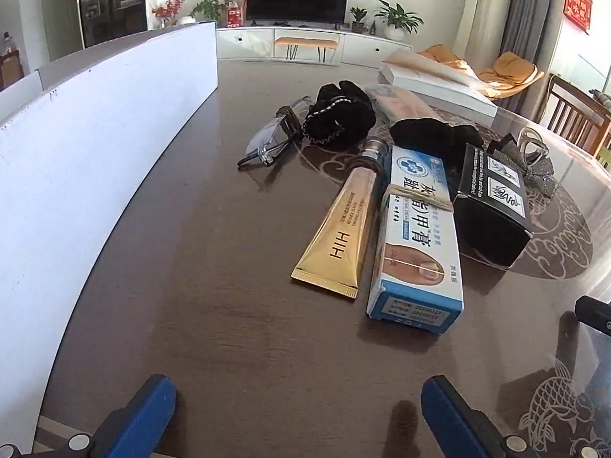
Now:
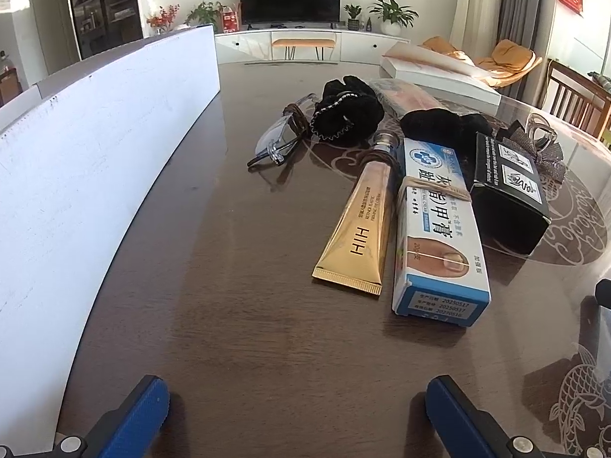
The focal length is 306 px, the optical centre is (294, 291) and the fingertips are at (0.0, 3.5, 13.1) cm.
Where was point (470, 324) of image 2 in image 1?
[443, 331]
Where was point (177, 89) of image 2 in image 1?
[175, 85]
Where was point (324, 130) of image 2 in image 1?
[315, 134]
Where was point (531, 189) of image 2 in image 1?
[515, 202]
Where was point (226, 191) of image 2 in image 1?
[216, 189]
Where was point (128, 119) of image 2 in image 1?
[125, 111]
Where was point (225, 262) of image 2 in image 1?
[209, 258]
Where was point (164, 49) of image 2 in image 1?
[166, 44]
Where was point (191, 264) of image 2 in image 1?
[177, 257]
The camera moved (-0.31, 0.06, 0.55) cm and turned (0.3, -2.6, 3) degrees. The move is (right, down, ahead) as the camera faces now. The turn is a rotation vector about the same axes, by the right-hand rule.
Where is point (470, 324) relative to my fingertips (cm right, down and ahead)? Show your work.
In image 1: (443, 331)
Lens distortion: too large to triangulate
Depth ≈ 12.5 cm
Right of the camera ≈ 8.2 cm
Down from the camera ≈ 1.5 cm
Offset = (right, down, depth) − fingertips = (8.2, 1.5, 12.5) − (0.0, 3.5, 13.1) = (8.2, -2.0, -0.6) cm
If I closed now, would that point be between the fingertips? no
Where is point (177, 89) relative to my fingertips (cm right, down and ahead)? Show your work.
In image 1: (175, 85)
Lens distortion: too large to triangulate
Depth ≈ 21.2 cm
Right of the camera ≈ -10.3 cm
Down from the camera ≈ -17.8 cm
Offset = (right, down, depth) − fingertips = (-10.3, -17.8, 21.2) − (0.0, 3.5, 13.1) = (-10.3, -21.3, 8.1) cm
If I closed now, would that point be between the fingertips? no
